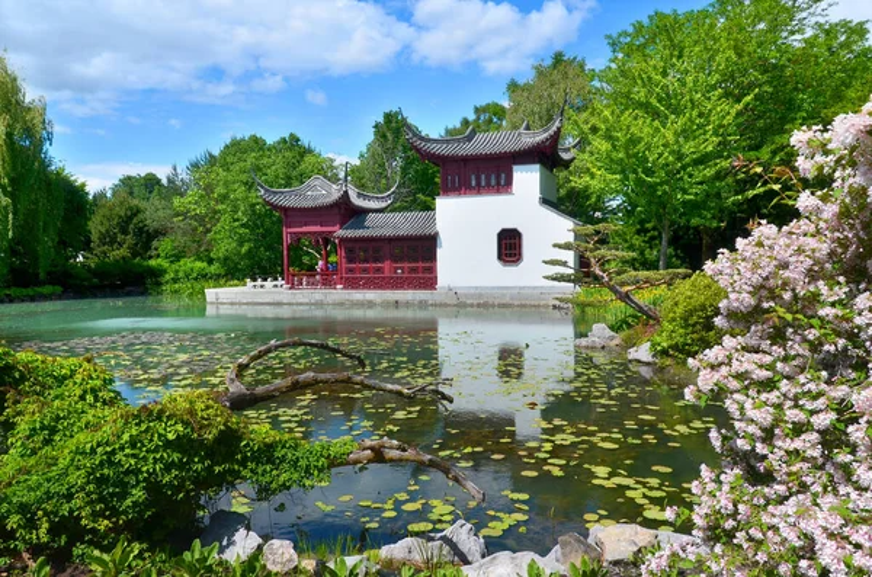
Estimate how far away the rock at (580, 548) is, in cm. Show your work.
Edges: (559, 552), (601, 552)
True size ≈ 21.8 cm
Size in pixels = 601 - 559 = 42 px
Focal length ≈ 590 px
Depth = focal length · true size / size in pixels = 590 · 21.8 / 42 = 306.2 cm
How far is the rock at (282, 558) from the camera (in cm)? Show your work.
Edges: (262, 555), (298, 555)
True size ≈ 17.9 cm
Size in pixels = 298 - 262 = 36 px
Depth = focal length · true size / size in pixels = 590 · 17.9 / 36 = 293.4 cm
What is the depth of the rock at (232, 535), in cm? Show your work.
Edges: (210, 515), (257, 549)
True size ≈ 32.0 cm
Size in pixels = √((257 - 210)² + (549 - 515)²) = 58 px
Depth = focal length · true size / size in pixels = 590 · 32.0 / 58 = 325.5 cm
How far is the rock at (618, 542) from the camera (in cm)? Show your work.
Edges: (587, 540), (656, 535)
True size ≈ 37.3 cm
Size in pixels = √((656 - 587)² + (540 - 535)²) = 69 px
Depth = focal length · true size / size in pixels = 590 · 37.3 / 69 = 318.9 cm
